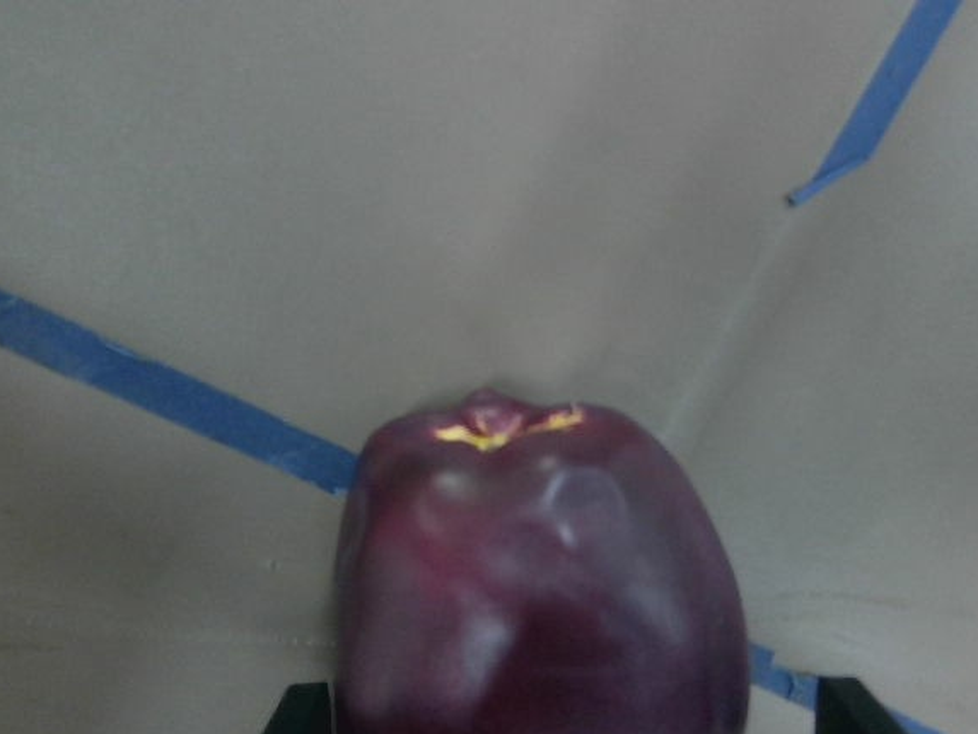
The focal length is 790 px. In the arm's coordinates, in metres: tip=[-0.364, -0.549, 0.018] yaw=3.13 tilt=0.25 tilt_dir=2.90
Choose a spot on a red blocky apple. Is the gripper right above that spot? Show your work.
Red blocky apple: at (545, 649)
Going straight down, the gripper lands at: (567, 696)
Offset right in the picture ≈ -0.007 m
Offset up in the picture ≈ 0.016 m
Picture right, in the arm's axes = (cos(yaw), sin(yaw)) = (cos(3.13), sin(3.13)) = (-1.000, 0.012)
Picture up, in the arm's axes = (-sin(yaw), cos(yaw)) = (-0.012, -1.000)
Move = offset right · picture right + offset up · picture up = -0.007 · (-1.000, 0.012) + 0.016 · (-0.012, -1.000) = (0.007, -0.016) m
Target = tip + move = (-0.364, -0.549) + (0.007, -0.016) = (-0.357, -0.565) m
Distance to move = √(0.007² + (-0.016)²) = 0.017 m
Lined up (within 0.02 m)? 0.017 < 0.02, so yes
